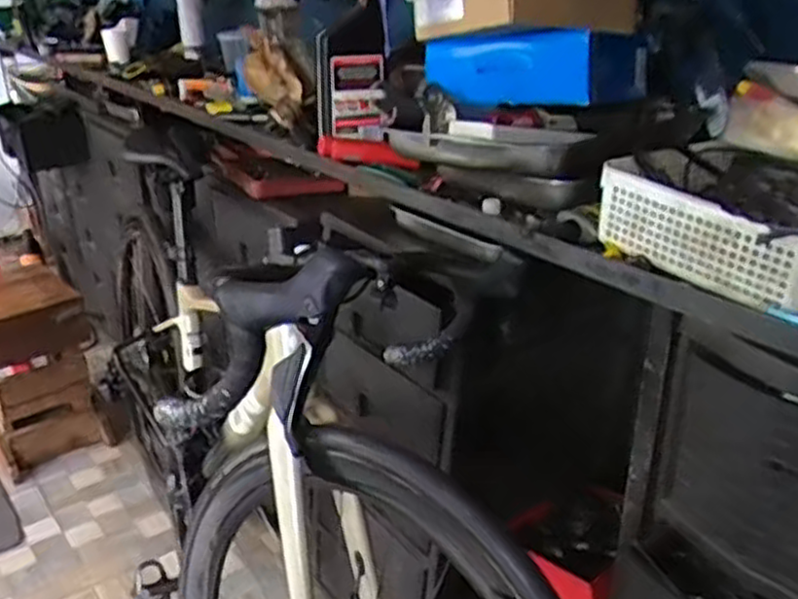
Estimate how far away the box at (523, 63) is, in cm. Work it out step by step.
Opposite edges: (424, 67), (646, 67)
True span: about 26.5 cm
Span in the image = 646 - 424 = 222 px
Focal length: about 760 px
Distance = focal length * true span / span in the image = 760 * 26.5 / 222 = 90.7 cm
